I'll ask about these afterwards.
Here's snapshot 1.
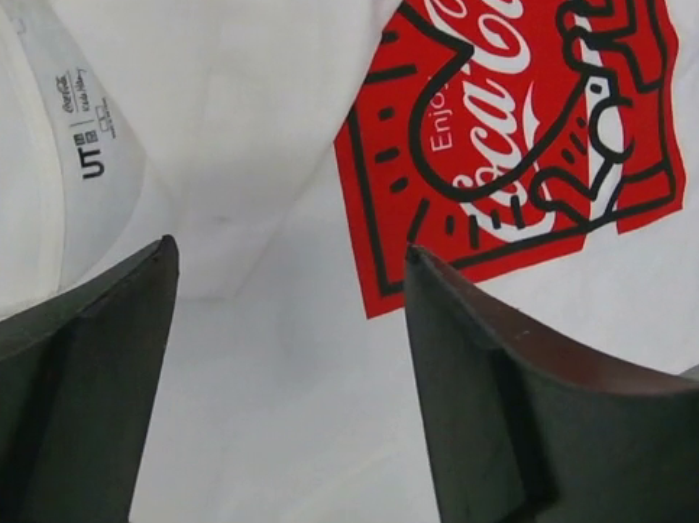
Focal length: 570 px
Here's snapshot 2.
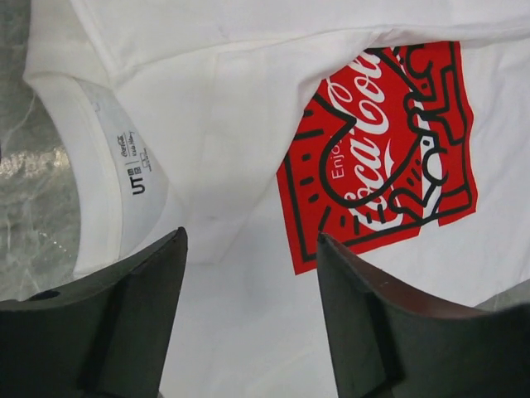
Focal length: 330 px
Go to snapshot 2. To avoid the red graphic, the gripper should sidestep left.
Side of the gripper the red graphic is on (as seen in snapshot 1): right
